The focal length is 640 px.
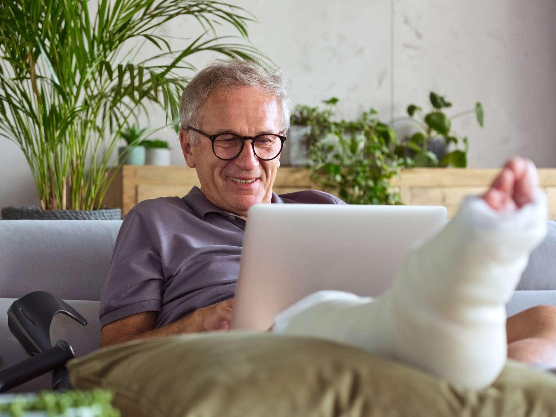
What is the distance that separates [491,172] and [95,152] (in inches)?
82.1

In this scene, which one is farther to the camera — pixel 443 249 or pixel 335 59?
pixel 335 59

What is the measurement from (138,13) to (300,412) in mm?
3039

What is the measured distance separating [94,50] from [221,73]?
114 cm

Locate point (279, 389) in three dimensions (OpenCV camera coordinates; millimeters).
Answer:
(2, 171, 603)

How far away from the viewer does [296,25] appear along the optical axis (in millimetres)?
3714

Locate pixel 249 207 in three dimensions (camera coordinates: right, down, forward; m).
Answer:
(-0.07, 0.00, 1.52)

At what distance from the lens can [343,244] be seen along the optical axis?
928 mm

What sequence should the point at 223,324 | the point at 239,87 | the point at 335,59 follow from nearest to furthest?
the point at 223,324, the point at 239,87, the point at 335,59

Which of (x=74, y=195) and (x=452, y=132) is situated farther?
(x=452, y=132)

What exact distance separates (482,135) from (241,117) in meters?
2.86

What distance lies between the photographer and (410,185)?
3289mm

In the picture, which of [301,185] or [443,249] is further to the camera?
[301,185]

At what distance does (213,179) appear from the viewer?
1.53 m

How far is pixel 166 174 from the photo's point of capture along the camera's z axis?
9.69 ft

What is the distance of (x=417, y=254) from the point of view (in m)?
0.64

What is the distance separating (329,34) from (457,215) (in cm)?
335

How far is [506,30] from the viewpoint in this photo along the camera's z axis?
4033mm

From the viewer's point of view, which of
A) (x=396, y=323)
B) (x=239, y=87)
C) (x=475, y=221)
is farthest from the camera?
(x=239, y=87)

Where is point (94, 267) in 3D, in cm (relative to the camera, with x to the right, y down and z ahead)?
(-48, 16, 167)

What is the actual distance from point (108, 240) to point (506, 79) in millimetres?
3147

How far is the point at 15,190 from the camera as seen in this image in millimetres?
3279

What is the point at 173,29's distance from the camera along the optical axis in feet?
11.4
